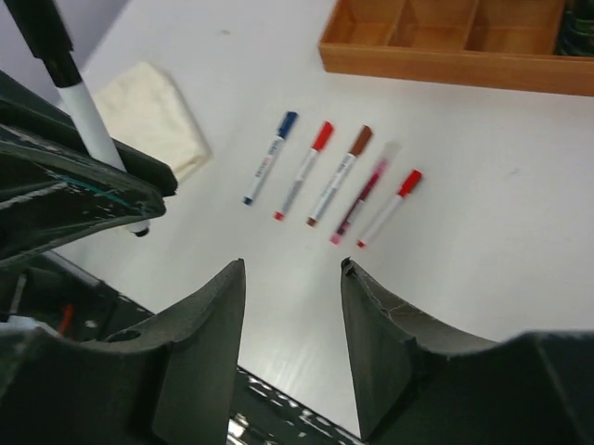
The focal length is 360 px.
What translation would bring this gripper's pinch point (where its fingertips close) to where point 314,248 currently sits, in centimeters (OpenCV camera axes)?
(2.2, 1.2, 26.6)

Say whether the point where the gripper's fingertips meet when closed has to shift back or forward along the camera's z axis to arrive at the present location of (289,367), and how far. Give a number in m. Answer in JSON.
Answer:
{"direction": "forward", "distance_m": 0.230}

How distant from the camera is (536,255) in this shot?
0.348 meters

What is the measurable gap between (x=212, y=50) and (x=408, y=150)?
1.193 ft

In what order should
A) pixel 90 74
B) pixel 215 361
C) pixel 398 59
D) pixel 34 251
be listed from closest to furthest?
1. pixel 215 361
2. pixel 34 251
3. pixel 398 59
4. pixel 90 74

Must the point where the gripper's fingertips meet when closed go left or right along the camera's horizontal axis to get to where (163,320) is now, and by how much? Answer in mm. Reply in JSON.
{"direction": "left", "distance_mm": 30}

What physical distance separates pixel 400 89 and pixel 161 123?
343mm

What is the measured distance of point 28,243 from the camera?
146 mm

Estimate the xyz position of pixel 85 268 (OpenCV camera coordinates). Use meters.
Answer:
(-0.295, 0.063, 0.502)

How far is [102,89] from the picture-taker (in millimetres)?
580

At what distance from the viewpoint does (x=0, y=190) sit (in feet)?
0.430

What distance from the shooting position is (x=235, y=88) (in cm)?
53.5

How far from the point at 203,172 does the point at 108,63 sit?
0.337 m

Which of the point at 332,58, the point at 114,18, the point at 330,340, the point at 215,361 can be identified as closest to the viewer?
the point at 215,361

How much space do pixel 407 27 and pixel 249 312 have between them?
1.330ft

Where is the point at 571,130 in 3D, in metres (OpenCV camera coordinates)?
(0.289, -0.098, 0.377)

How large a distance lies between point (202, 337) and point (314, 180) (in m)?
0.377

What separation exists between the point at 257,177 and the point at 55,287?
0.296 metres

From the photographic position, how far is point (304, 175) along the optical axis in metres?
0.447

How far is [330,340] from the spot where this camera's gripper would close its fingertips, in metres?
0.253

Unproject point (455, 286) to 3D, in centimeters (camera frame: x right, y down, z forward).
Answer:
(15.8, 6.2, 36.0)

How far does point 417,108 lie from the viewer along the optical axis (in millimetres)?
438

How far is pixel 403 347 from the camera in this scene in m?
0.064

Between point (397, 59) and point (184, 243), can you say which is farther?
point (184, 243)

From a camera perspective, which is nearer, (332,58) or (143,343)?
(143,343)

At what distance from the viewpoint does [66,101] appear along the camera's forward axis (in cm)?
12.1

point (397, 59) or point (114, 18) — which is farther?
point (114, 18)
